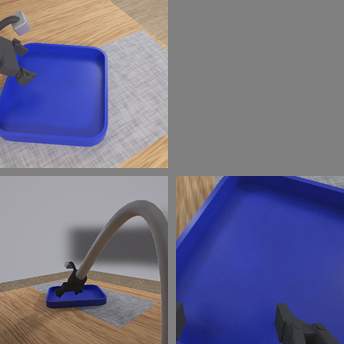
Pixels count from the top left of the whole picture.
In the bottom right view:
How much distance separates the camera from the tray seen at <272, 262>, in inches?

7.0 in

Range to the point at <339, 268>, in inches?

7.3 in

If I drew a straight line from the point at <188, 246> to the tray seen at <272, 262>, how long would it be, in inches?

4.5 in

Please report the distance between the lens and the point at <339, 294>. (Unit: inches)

6.8 in

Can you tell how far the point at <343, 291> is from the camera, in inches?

6.9 in

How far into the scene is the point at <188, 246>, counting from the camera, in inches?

6.4 in

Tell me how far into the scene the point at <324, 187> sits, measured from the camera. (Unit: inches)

7.6 in

